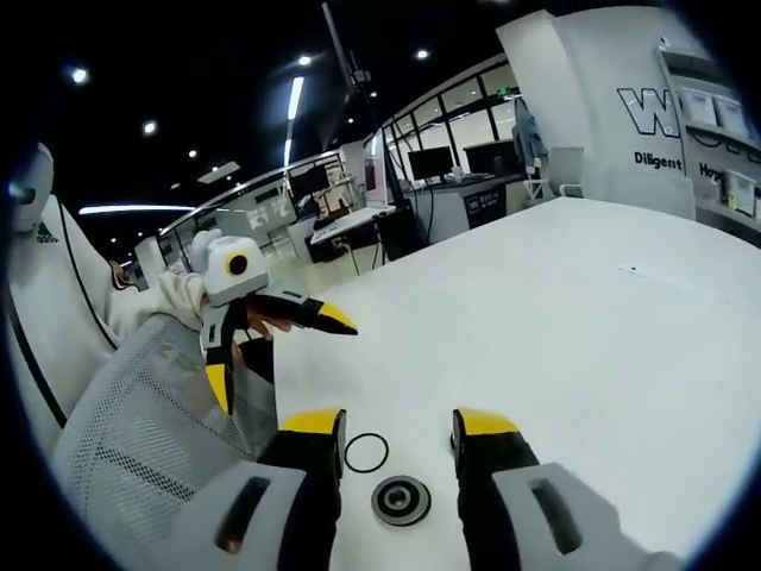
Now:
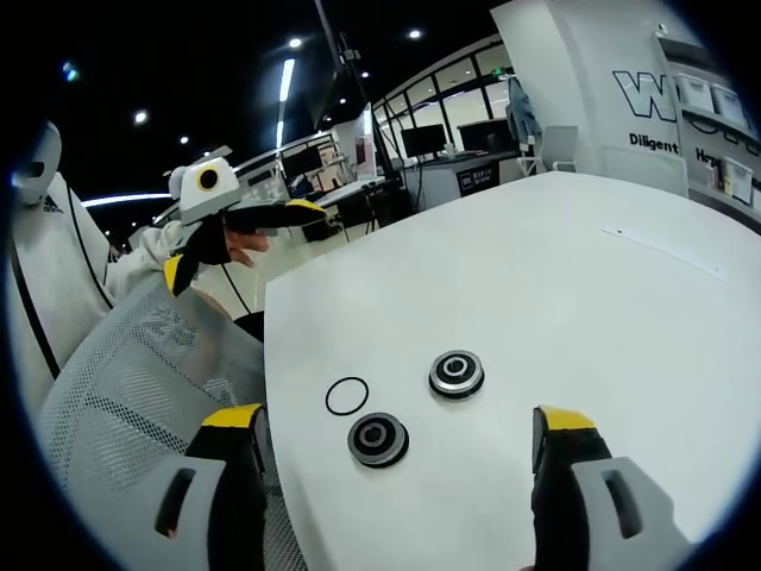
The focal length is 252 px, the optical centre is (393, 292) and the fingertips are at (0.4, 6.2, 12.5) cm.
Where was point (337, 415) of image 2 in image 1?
[357, 472]
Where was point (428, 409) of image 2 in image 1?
[449, 468]
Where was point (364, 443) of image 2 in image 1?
[388, 505]
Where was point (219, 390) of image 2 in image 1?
[232, 434]
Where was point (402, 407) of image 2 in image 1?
[423, 465]
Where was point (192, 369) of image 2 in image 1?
[203, 412]
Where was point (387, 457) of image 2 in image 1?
[411, 518]
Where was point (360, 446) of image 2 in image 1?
[384, 508]
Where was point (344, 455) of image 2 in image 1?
[367, 513]
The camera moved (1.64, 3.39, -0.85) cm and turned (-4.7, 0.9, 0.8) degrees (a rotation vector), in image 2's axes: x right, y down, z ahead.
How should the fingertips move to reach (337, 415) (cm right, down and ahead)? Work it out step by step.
Match in image 1: (357, 472)
Lens distortion: too large to triangulate
Depth ≈ 19.6 cm
Right of the camera ≈ -4.9 cm
Down from the camera ≈ 10.6 cm
Offset = (right, down, depth) − fingertips = (-4.9, 10.6, 19.6) − (0.4, 6.2, 12.5) = (-5.3, 4.4, 7.1) cm
Between the fingers? no
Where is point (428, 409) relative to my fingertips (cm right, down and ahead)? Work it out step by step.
Match in image 1: (449, 468)
Lens distortion: too large to triangulate
Depth ≈ 18.0 cm
Right of the camera ≈ 2.7 cm
Down from the camera ≈ 9.1 cm
Offset = (right, down, depth) − fingertips = (2.7, 9.1, 18.0) − (0.4, 6.2, 12.5) = (2.3, 2.9, 5.5) cm
Between the fingers? no
